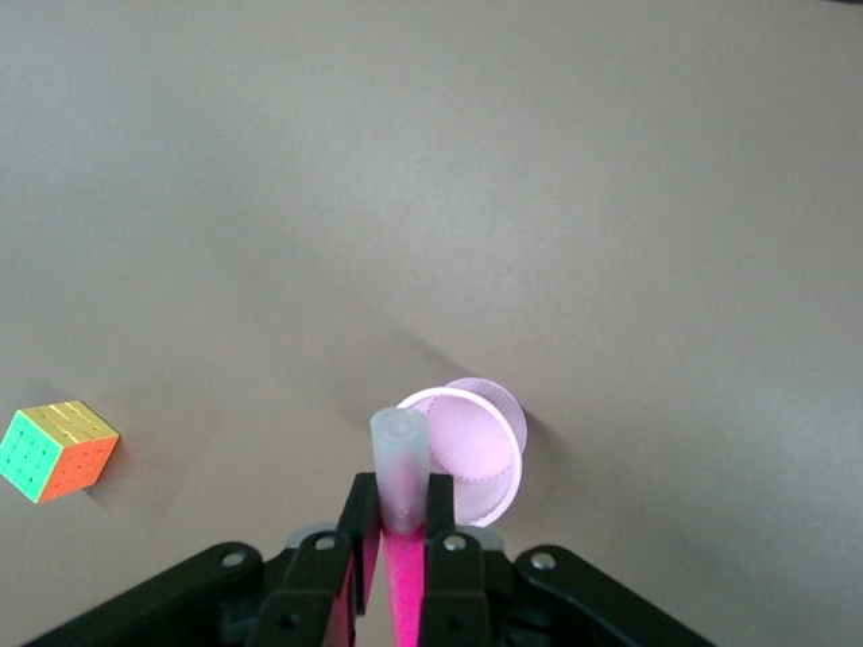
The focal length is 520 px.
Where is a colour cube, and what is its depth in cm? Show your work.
Pixel: (58, 445)
Endpoints: (15, 414), (93, 483)
Size in the image = √((93 − 15)² + (483 − 414)²) = 104 px
Actual size ≈ 9.2 cm
Distance from the camera = focal length × actual size ÷ size in the image = 520 × 9.2 ÷ 104 = 46.0 cm
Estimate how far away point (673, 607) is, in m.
0.375
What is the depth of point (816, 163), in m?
0.349
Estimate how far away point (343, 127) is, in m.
0.434
